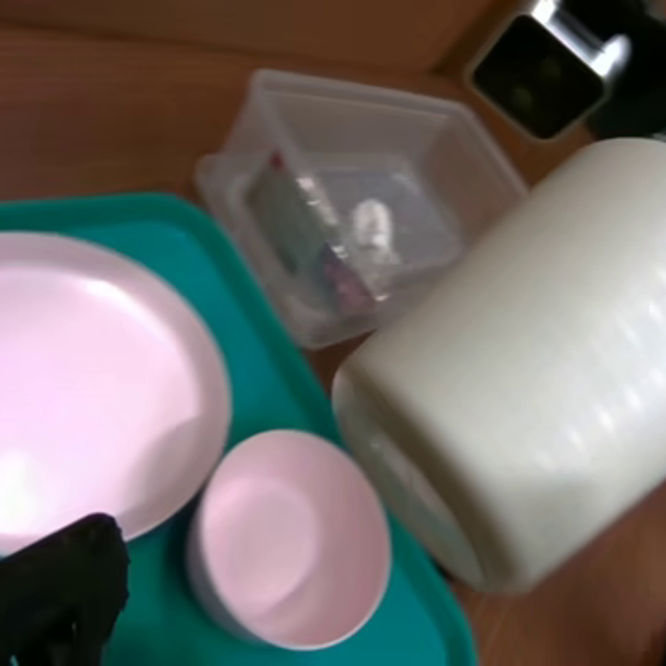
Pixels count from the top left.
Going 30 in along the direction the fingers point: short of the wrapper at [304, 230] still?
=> no
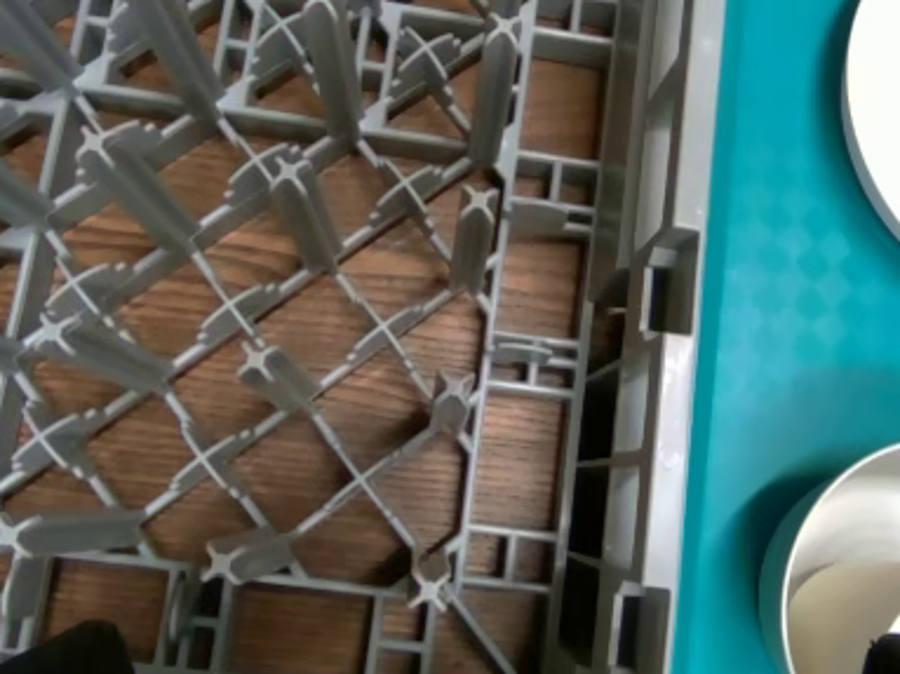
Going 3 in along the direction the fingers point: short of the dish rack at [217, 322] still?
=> yes
